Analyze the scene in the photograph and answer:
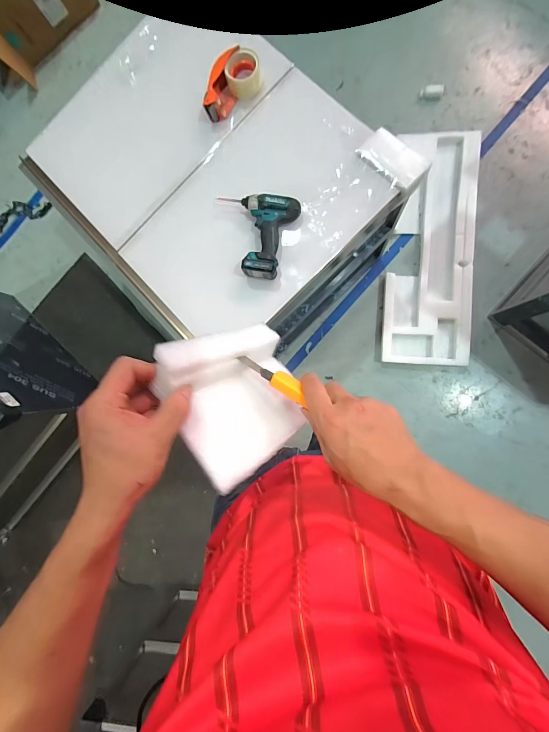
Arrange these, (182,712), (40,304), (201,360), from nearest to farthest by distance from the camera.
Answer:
(182,712)
(201,360)
(40,304)

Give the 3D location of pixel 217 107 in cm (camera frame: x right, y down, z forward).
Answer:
(-14.3, -64.9, 82.3)

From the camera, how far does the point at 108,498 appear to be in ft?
0.90

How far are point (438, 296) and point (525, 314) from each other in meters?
0.28

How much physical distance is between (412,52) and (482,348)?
1.11 m

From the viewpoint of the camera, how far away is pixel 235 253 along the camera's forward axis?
936 mm

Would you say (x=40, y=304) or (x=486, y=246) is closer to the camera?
(x=486, y=246)

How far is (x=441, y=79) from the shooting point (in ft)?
4.11

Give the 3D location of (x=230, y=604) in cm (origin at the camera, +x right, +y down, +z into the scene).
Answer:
(-3.9, 21.3, 29.3)

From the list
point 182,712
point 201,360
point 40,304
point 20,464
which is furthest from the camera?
point 40,304

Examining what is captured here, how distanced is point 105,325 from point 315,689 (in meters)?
1.57

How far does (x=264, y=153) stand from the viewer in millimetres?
872

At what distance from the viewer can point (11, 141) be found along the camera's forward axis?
146.8 cm

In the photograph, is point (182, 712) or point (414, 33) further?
point (414, 33)

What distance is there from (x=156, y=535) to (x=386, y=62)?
6.885ft

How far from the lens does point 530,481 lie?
3.887ft

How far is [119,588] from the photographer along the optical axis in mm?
1416

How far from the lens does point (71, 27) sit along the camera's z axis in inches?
53.36

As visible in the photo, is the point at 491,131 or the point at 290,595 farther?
the point at 491,131

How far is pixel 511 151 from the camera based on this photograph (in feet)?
4.03

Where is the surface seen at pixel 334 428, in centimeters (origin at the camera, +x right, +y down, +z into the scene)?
(6.0, 6.2, 32.9)

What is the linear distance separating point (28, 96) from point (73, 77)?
0.22 meters

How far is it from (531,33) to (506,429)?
148.2cm
